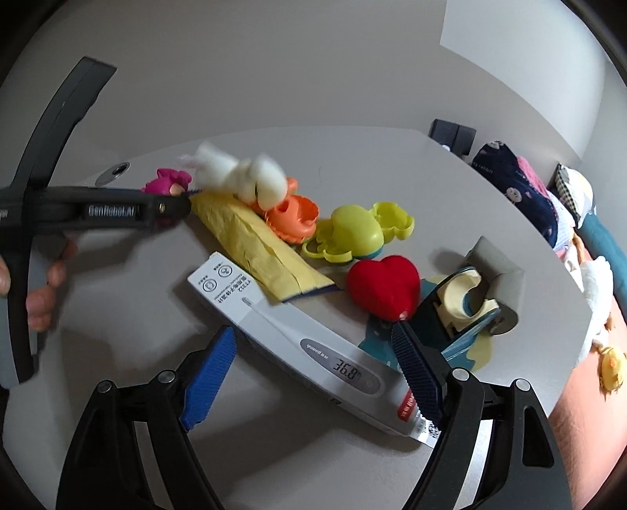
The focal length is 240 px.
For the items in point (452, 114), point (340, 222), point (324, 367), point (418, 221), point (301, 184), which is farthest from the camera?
point (452, 114)

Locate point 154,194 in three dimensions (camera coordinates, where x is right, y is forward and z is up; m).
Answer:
(-0.113, 0.139, 0.049)

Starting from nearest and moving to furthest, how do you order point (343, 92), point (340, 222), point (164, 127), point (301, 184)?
point (340, 222)
point (301, 184)
point (164, 127)
point (343, 92)

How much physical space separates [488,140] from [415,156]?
0.455 meters

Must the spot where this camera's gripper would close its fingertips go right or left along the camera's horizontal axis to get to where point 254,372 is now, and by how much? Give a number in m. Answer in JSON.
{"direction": "left", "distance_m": 0.034}

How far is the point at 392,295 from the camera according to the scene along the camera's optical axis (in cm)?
13.4

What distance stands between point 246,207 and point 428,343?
0.489 feet

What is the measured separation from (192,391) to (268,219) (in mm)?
124

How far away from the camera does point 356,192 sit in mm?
240

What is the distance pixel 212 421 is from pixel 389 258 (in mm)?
145

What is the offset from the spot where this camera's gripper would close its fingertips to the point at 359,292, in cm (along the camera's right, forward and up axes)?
(2.6, 1.4, 2.0)

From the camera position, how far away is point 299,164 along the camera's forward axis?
0.877 feet

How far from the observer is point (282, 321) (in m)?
0.115

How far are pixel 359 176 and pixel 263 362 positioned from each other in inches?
8.77

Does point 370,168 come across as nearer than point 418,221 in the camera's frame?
No

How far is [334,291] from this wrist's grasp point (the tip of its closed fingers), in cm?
3.8

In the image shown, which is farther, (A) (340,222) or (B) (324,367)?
(A) (340,222)

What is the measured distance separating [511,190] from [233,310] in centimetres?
59.9

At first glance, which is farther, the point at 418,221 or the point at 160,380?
the point at 418,221

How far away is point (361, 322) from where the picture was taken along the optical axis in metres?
0.147

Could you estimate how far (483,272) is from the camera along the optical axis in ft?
0.501

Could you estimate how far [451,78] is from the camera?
33.9cm

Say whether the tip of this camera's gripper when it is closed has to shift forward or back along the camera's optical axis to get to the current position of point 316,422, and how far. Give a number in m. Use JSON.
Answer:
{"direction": "back", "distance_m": 0.023}

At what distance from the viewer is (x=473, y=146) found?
0.505 metres

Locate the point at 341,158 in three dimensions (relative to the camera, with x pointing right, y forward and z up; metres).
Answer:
(0.036, 0.290, 0.137)

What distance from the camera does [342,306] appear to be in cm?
15.4

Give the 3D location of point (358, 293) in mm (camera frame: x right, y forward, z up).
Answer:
(27, 145, -18)
